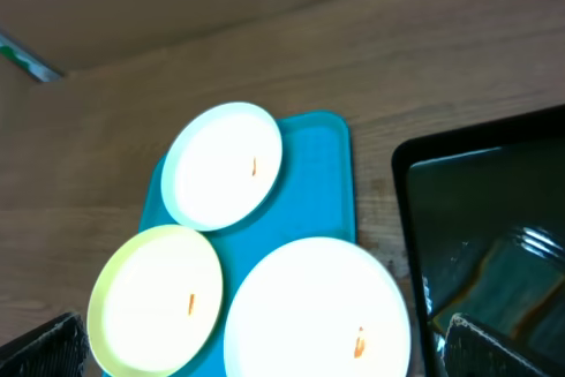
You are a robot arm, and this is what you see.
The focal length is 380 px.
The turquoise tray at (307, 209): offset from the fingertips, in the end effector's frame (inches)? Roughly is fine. 2 inches right, 5 inches down and 13 inches forward
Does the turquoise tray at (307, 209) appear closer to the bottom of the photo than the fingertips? no
